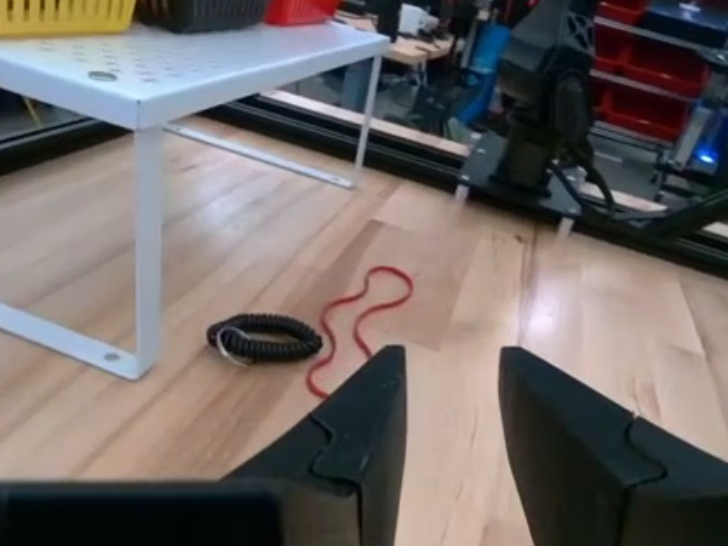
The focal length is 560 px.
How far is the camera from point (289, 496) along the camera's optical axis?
3.8 cm

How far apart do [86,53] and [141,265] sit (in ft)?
0.30

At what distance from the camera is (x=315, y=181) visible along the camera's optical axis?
0.53 m

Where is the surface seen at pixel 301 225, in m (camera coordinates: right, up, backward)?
(-0.049, 0.038, -0.452)

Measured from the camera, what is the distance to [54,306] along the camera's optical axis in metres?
0.31

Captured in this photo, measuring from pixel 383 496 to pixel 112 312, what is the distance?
0.921 ft

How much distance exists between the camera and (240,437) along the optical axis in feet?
0.84

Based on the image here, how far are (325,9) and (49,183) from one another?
248mm

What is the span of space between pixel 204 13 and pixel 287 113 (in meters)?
0.32

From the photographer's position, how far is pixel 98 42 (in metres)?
0.26

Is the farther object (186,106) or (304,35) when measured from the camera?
(304,35)

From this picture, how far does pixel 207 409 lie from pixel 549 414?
0.727ft

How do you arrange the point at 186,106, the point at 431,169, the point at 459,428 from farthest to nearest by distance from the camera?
the point at 431,169, the point at 459,428, the point at 186,106

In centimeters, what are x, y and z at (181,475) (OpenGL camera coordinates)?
(-7.5, -8.3, -23.6)

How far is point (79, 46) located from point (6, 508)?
0.855ft

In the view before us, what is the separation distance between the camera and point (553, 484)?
2.97 inches

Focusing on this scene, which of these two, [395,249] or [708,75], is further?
[708,75]

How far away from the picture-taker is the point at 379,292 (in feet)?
1.26

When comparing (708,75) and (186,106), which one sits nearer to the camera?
(186,106)

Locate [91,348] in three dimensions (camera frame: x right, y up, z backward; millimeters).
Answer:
(-134, -38, -287)

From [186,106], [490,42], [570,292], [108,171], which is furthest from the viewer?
[490,42]

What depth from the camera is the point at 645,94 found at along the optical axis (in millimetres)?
3391

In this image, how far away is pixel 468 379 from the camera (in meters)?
0.32
